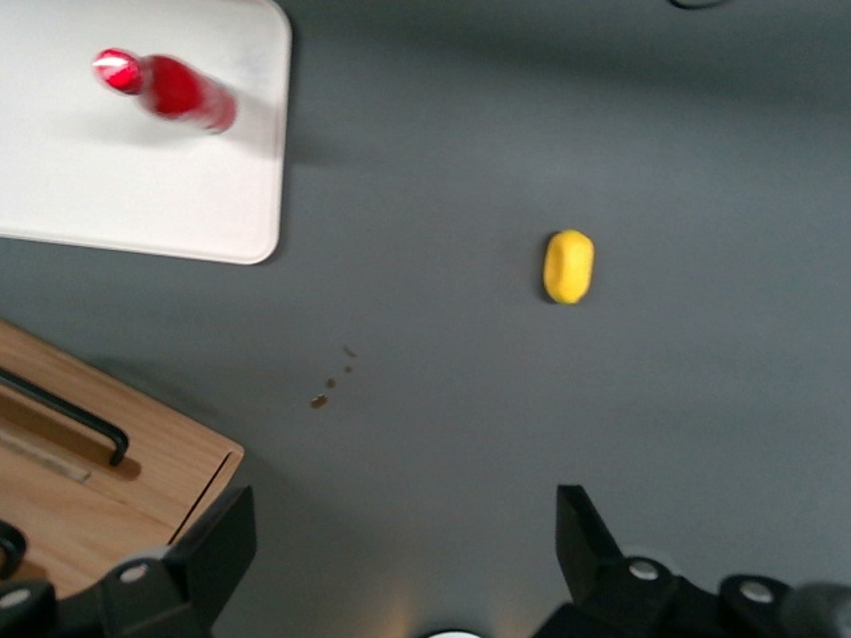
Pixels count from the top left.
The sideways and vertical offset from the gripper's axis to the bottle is 0.199 m left and 0.202 m up.
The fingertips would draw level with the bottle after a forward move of 0.273 m.
